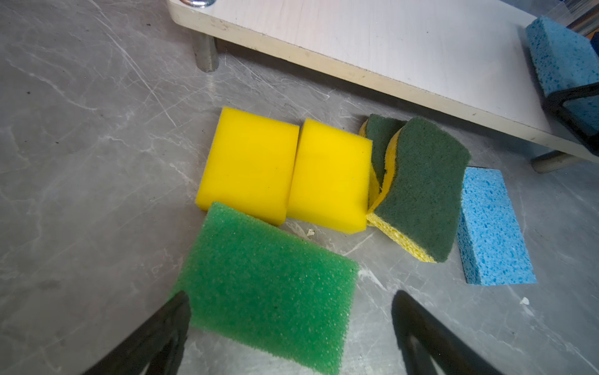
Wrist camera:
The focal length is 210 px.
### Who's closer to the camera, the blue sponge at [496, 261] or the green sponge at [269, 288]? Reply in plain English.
For the blue sponge at [496, 261] versus the green sponge at [269, 288], closer to the camera is the green sponge.

